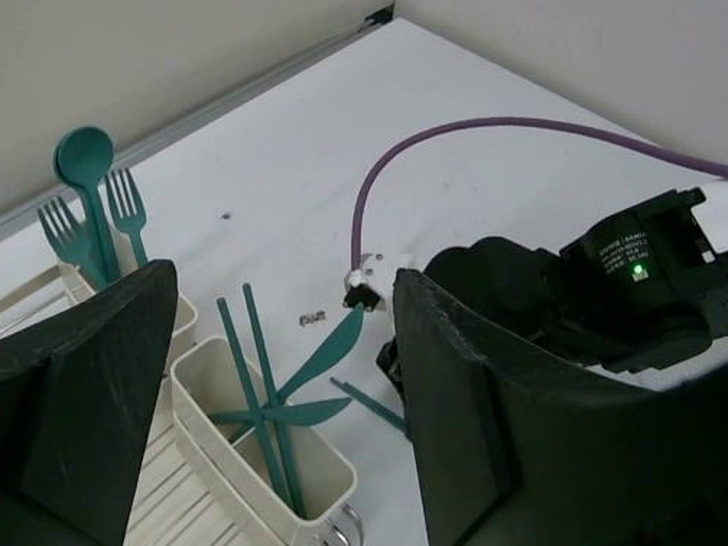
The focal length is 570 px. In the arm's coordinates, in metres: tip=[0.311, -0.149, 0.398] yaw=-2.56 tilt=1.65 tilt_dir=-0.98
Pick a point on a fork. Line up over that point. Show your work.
Fork: at (68, 237)
Where the gripper would land: (281, 521)
Error right in the image ≈ -0.146 m
Error up in the image ≈ 0.153 m
Image right, in the arm's axes = (cos(yaw), sin(yaw)) = (cos(-2.56), sin(-2.56)) = (-0.836, -0.549)
Image up, in the arm's axes = (-sin(yaw), cos(yaw)) = (0.549, -0.836)
Move = error right × image right + error up × image up = -0.146 × (-0.836, -0.549) + 0.153 × (0.549, -0.836) = (0.206, -0.048) m
Target = tip + move = (0.311, -0.149) + (0.206, -0.048) = (0.517, -0.197) m
Distance to move = √(0.206² + (-0.048)²) = 0.212 m
Lined up before moving (within 0.02 m)? 0.212 ≥ 0.02, so no
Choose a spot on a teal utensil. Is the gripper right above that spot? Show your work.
Teal utensil: at (84, 153)
Where the gripper would land: (281, 521)
Error right in the image ≈ -0.151 m
Error up in the image ≈ 0.223 m
Image right, in the arm's axes = (cos(yaw), sin(yaw)) = (cos(-2.56), sin(-2.56)) = (-0.836, -0.549)
Image up, in the arm's axes = (-sin(yaw), cos(yaw)) = (0.549, -0.836)
Move = error right × image right + error up × image up = -0.151 × (-0.836, -0.549) + 0.223 × (0.549, -0.836) = (0.249, -0.104) m
Target = tip + move = (0.311, -0.149) + (0.249, -0.104) = (0.560, -0.253) m
Distance to move = √(0.249² + (-0.104)²) = 0.270 m
Lined up (within 0.02 m)? 0.270 ≥ 0.02, so no
